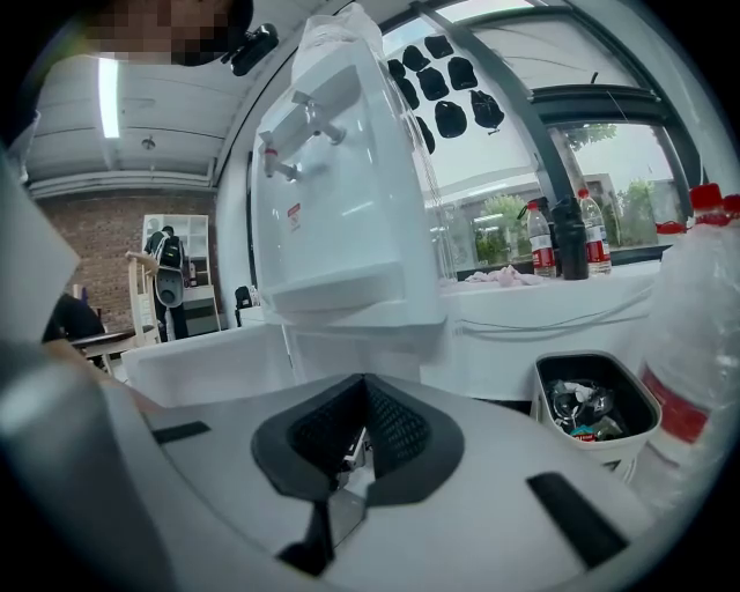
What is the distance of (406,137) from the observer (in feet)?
0.437

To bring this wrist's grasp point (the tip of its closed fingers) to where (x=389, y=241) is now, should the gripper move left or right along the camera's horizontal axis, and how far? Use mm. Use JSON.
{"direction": "right", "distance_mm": 26}

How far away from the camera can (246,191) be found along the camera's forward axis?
71.28 inches

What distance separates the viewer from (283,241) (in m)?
0.271

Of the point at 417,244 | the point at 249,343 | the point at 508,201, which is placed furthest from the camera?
the point at 508,201

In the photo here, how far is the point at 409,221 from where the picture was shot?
0.447 ft

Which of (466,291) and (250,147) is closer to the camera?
(466,291)

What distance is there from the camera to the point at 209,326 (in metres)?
2.097

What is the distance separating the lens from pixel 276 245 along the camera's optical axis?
0.276 meters

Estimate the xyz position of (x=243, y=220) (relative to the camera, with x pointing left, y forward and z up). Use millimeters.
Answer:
(1575, 1801, 884)

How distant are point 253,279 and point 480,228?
226.0 cm

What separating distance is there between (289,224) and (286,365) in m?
0.263

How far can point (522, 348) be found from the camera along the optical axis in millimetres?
312

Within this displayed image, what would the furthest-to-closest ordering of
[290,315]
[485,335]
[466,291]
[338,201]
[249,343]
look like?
[466,291], [485,335], [249,343], [290,315], [338,201]

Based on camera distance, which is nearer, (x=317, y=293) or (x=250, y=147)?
(x=317, y=293)

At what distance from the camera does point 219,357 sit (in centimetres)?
23.1

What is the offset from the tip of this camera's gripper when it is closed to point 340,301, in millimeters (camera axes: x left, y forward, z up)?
(22, 59, 44)

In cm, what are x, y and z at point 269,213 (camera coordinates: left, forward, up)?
(17.9, 27.2, 14.0)

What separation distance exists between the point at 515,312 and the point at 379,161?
39.2cm

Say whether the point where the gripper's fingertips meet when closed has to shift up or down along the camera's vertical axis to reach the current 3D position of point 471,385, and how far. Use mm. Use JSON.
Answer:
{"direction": "down", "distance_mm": 198}

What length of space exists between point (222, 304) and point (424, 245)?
3.170 meters

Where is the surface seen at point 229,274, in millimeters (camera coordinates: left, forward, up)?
(1652, 1722, 198)

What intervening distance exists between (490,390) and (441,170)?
2.798ft

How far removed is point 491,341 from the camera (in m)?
0.352

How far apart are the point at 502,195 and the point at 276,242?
81.4cm

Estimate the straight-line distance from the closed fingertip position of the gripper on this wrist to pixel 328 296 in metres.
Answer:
0.084

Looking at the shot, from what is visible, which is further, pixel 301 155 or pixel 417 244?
pixel 301 155
